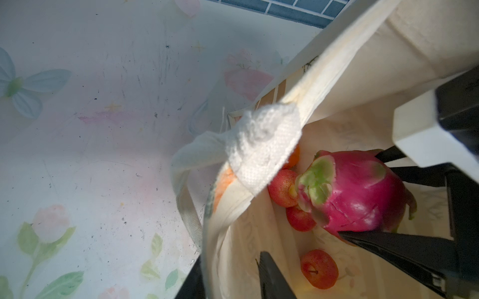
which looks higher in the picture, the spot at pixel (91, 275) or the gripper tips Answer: the gripper tips
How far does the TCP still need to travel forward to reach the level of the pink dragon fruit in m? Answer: 0.04
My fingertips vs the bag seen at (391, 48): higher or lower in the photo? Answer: lower
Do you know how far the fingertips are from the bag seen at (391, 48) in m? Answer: 0.16
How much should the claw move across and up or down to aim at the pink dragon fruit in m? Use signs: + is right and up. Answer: (+0.09, +0.01)
